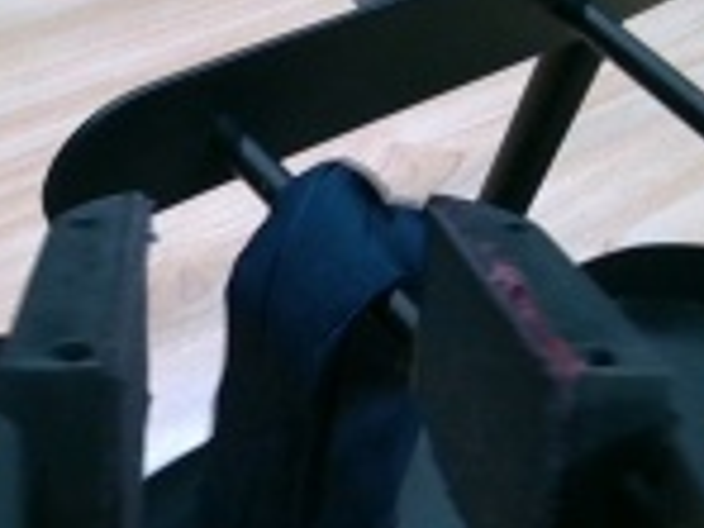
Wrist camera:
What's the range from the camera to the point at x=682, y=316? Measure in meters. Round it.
0.37 meters
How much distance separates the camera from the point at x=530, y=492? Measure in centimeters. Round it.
8 centimeters
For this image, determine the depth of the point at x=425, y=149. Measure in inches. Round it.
16 inches
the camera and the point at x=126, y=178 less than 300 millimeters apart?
yes
